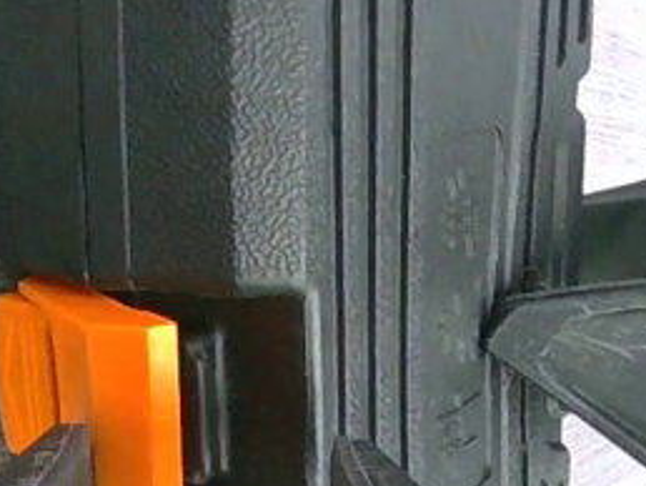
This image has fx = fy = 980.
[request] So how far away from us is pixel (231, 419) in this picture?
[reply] About 6.3 in.
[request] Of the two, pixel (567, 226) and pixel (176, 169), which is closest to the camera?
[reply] Pixel (176, 169).
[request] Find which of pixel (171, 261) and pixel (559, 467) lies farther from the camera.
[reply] Pixel (559, 467).
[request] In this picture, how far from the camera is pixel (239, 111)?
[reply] About 5.6 in.
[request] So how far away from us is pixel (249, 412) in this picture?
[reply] About 6.2 in.
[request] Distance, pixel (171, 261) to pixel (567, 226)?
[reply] About 5.0 in.
